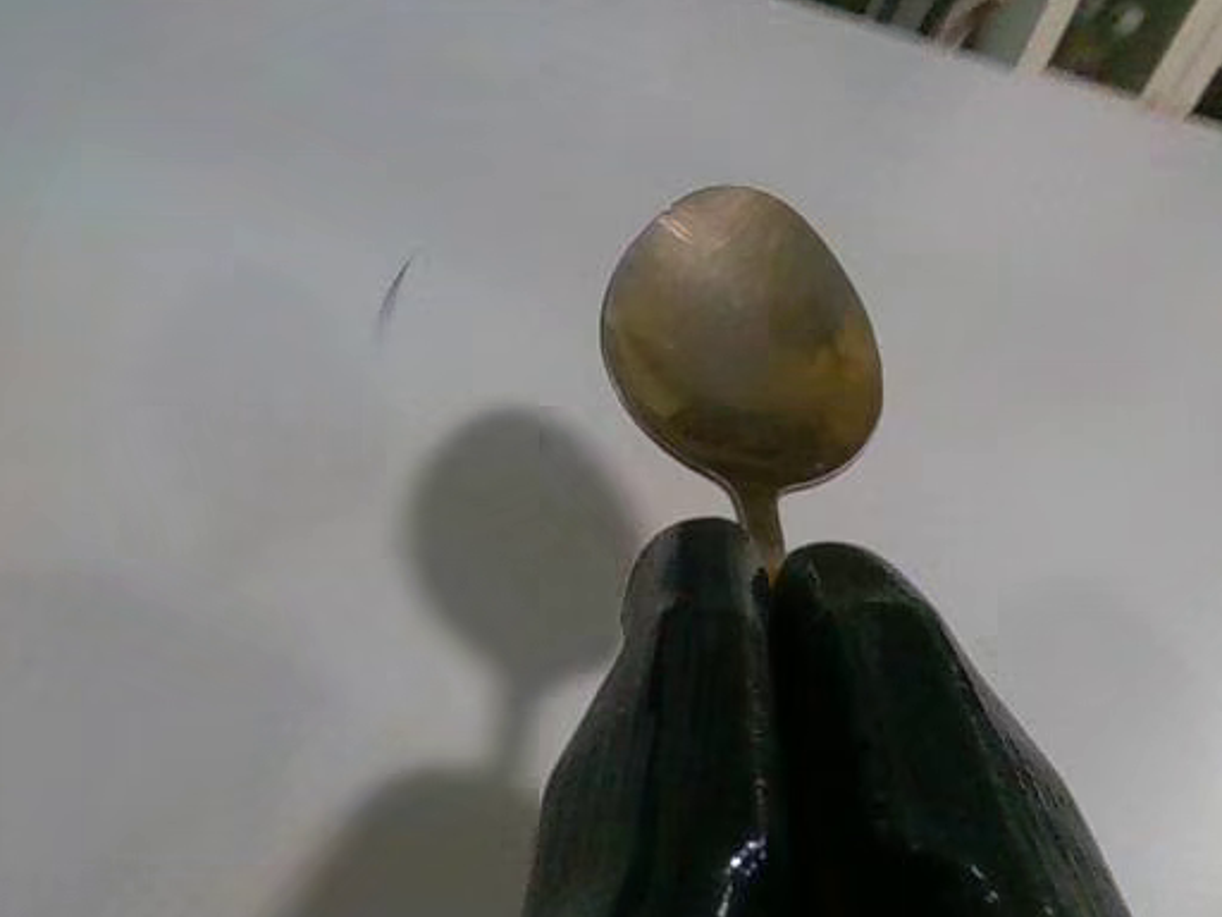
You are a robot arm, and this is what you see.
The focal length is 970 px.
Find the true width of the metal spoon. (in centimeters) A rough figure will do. 4
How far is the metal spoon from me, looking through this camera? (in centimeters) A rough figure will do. 13
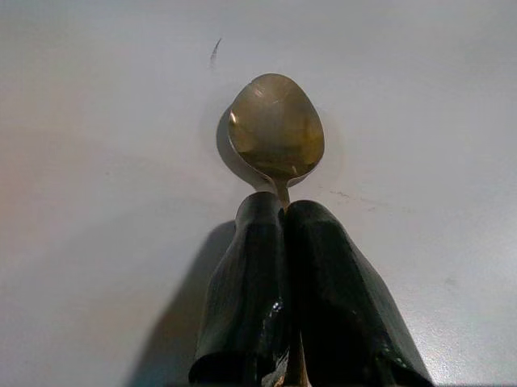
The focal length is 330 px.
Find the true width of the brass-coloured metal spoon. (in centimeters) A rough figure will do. 4
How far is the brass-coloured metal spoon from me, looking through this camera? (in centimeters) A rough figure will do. 12
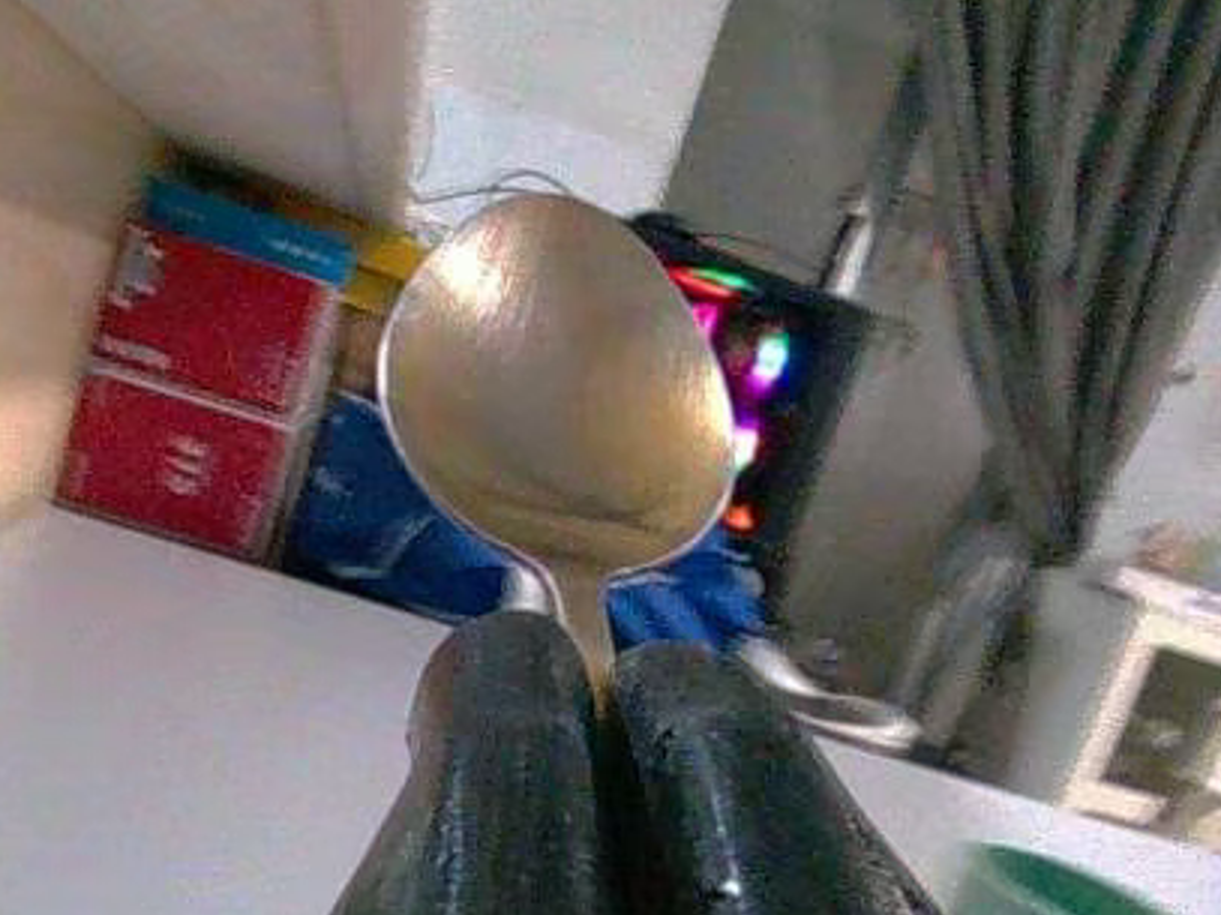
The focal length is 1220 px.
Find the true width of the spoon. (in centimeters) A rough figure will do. 4
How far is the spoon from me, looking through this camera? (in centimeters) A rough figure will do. 13
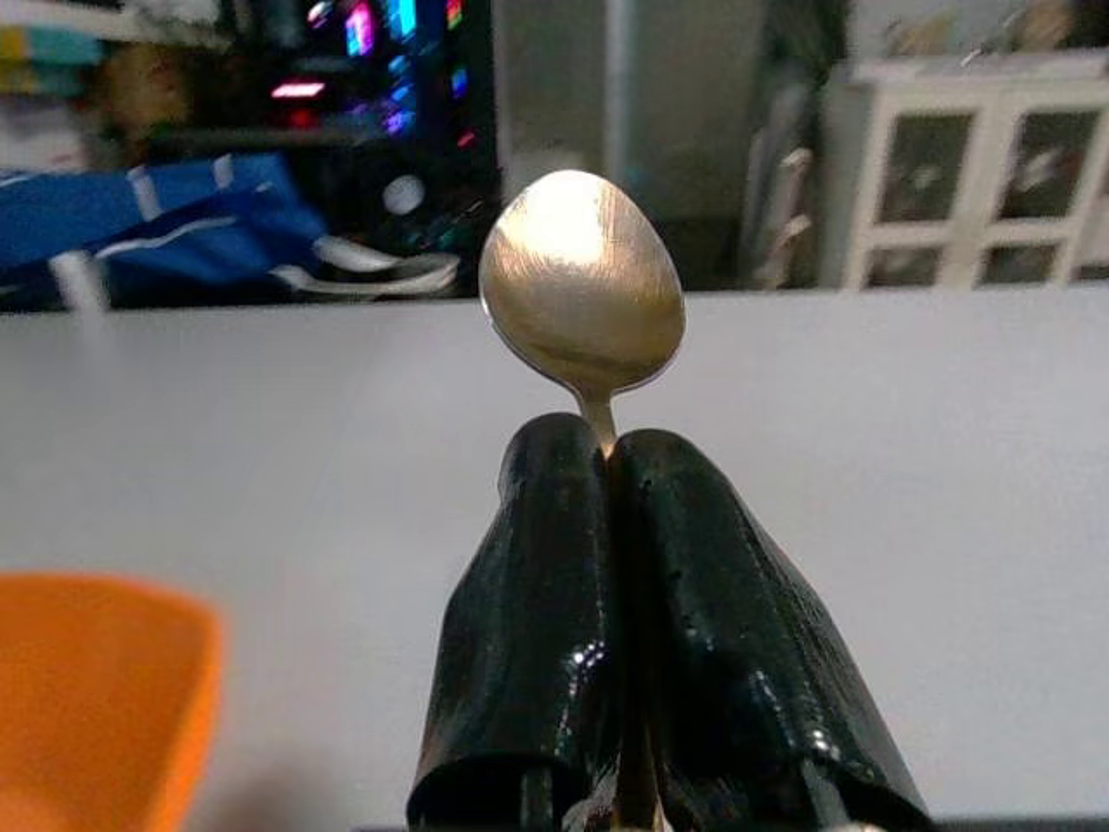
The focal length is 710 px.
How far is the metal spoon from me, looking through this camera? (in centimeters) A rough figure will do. 12
